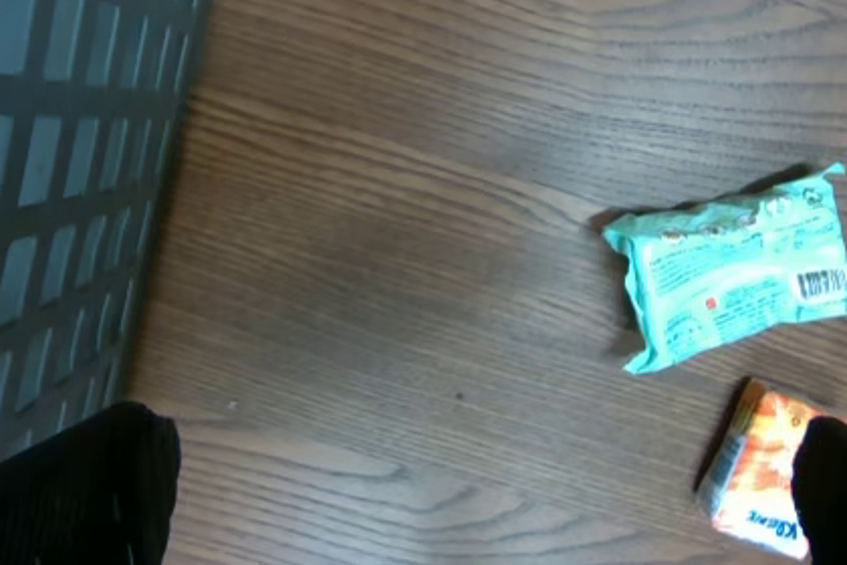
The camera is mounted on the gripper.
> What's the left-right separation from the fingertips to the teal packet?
4.8 in to the right
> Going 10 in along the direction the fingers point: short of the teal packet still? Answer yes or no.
no
